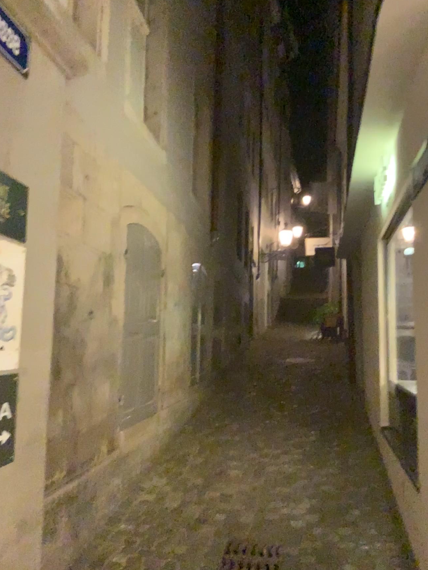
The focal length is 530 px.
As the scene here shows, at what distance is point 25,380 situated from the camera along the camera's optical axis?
2574mm

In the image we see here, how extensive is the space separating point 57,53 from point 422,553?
3.23 m

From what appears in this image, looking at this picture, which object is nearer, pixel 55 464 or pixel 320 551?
pixel 55 464

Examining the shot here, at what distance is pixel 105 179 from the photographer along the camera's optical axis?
3976 millimetres

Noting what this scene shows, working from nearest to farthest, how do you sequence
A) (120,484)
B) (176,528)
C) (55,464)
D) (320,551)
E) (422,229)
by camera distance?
(422,229), (55,464), (320,551), (176,528), (120,484)

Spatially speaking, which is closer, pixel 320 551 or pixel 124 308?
pixel 320 551

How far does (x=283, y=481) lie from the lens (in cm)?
461

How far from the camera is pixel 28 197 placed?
2.60 metres

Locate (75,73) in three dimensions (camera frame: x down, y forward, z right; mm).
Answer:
(-1228, 3087, -803)

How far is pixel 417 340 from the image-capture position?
2.81 m

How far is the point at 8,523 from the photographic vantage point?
8.08 feet

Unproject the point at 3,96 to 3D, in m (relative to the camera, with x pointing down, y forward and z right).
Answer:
(-0.84, 2.36, -0.93)

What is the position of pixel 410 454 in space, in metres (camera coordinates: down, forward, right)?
(1.16, 3.62, 1.34)

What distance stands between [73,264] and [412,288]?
79.4 inches

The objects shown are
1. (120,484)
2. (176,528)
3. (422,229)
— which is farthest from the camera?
(120,484)

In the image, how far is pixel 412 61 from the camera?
2.76 meters

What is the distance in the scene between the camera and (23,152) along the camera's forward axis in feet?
8.34

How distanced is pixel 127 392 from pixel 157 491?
851 mm

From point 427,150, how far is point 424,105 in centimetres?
22

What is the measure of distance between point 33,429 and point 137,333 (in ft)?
7.27

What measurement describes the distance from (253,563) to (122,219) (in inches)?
106

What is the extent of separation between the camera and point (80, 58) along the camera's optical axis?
3.08 meters

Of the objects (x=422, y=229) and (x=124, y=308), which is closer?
(x=422, y=229)
